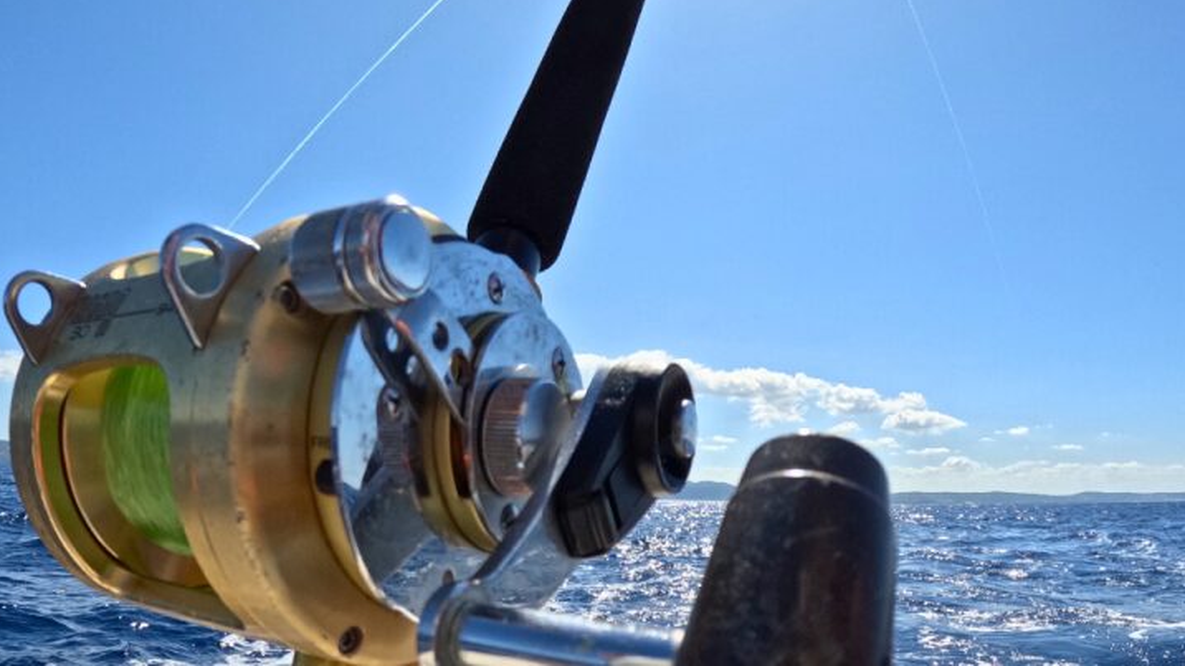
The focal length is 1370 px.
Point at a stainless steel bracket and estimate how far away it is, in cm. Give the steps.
Position in the image: (202, 275)
Edge pixels: (190, 341), (215, 227)
Apparent size = sqrt((215 - 190)^2 + (341 - 227)^2) = 117 px
Physical size ≈ 3.2 cm
Distance from the camera = focal length * physical size / apparent size = 1370 * 3.2 / 117 = 37.5 cm
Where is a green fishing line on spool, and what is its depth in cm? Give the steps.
Position in the image: (141, 453)
Edge pixels: (126, 367), (159, 544)
Apparent size = sqrt((159 - 126)^2 + (544 - 367)^2) = 180 px
Physical size ≈ 5.6 cm
Distance from the camera = focal length * physical size / apparent size = 1370 * 5.6 / 180 = 42.6 cm
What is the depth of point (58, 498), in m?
0.44
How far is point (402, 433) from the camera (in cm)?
38.7
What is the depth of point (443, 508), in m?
0.40
